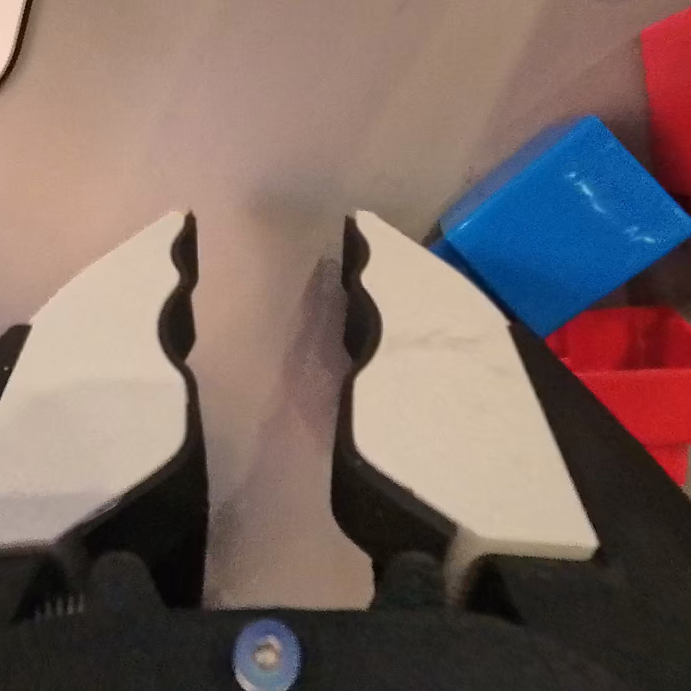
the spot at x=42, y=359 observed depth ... 81 mm
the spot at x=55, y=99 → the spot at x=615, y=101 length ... 154 mm
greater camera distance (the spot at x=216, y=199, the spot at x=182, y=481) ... The spot at x=216, y=199
